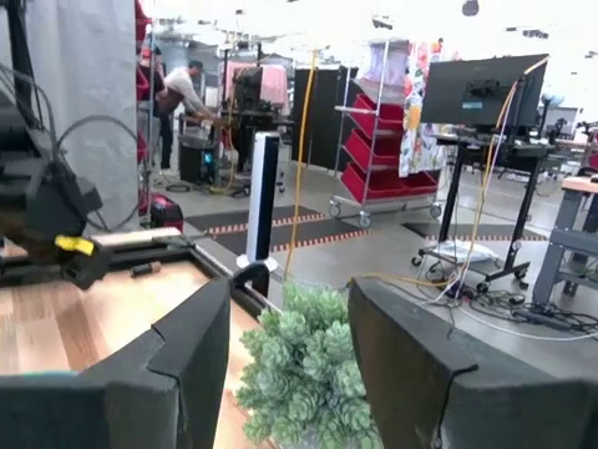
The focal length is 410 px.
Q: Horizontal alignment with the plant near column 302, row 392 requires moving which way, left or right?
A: right
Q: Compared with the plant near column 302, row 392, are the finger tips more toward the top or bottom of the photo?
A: top
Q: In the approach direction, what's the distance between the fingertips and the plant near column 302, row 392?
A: 11.1 cm
